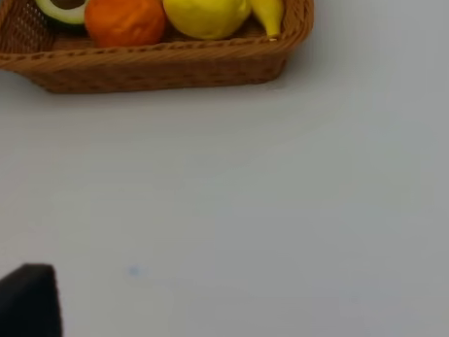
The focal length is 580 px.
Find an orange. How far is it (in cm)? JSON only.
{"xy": [124, 15], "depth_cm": 53.8}
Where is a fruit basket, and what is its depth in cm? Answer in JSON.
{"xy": [20, 44], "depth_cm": 56.4}
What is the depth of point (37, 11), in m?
0.595
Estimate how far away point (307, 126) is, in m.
0.513
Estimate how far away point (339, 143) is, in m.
0.497
